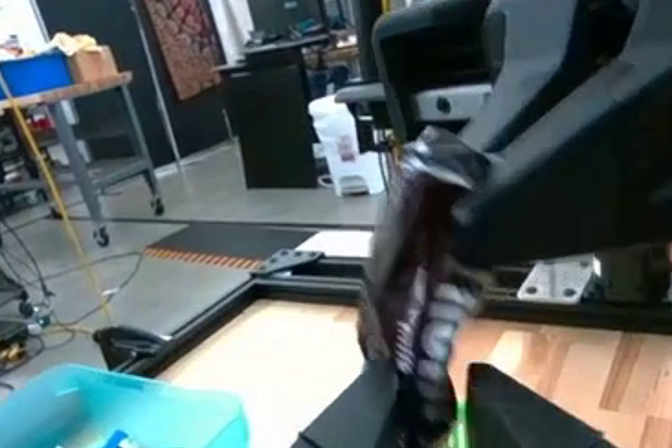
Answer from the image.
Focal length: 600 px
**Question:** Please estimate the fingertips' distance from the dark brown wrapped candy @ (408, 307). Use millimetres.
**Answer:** Roughly 18 millimetres.

